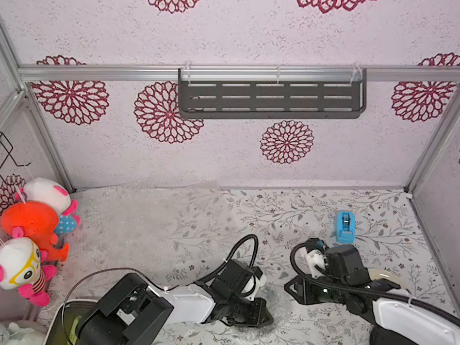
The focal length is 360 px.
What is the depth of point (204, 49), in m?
0.916
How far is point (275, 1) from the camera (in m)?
0.832
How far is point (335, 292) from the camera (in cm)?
74.5
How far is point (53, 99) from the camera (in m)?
1.016
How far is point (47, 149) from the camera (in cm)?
112.2
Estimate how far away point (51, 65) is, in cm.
94.5
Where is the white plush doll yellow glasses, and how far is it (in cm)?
(16, 263), 81.4 cm
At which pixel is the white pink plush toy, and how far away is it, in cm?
(49, 192), 96.1 cm
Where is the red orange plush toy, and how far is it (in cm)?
(34, 221), 89.8 cm
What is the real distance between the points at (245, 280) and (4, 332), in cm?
51.6
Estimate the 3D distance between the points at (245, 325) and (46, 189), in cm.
62.7
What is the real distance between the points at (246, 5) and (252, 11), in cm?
1.8
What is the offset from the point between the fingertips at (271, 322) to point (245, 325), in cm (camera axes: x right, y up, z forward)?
-7.0, 1.4, -7.7
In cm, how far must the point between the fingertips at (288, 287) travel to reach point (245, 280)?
15.1
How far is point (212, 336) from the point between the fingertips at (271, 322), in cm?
15.2
